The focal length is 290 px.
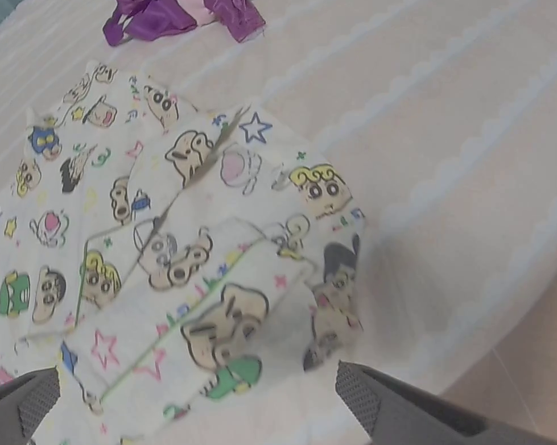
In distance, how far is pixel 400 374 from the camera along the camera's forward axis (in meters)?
0.170

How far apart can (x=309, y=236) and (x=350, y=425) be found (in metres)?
0.123

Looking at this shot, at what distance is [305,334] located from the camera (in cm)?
15.0

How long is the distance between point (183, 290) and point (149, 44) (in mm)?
332

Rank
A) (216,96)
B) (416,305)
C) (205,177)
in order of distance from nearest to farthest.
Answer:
(416,305), (205,177), (216,96)

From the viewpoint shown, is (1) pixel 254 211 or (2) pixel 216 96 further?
(2) pixel 216 96

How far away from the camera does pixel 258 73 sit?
26.7 centimetres

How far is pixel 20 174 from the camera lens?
25.5 cm

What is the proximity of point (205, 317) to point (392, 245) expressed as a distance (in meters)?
0.126

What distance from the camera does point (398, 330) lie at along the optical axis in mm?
176

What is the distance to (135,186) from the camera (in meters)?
0.226

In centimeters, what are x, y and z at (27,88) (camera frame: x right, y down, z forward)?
(-41.9, -24.6, 36.0)

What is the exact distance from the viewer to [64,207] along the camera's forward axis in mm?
243

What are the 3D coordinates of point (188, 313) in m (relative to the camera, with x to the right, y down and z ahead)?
(-0.048, 0.051, 0.154)

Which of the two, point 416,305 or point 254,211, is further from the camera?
point 254,211

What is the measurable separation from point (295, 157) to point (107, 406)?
0.218 meters

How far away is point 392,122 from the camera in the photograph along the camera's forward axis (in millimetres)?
228

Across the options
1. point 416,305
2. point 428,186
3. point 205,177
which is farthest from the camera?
point 205,177

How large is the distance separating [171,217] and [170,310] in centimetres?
8.8

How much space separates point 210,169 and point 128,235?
0.289 ft

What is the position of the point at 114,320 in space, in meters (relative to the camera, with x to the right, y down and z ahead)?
(-0.101, 0.064, 0.161)

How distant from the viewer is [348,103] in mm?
239

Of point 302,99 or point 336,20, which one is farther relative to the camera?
point 336,20
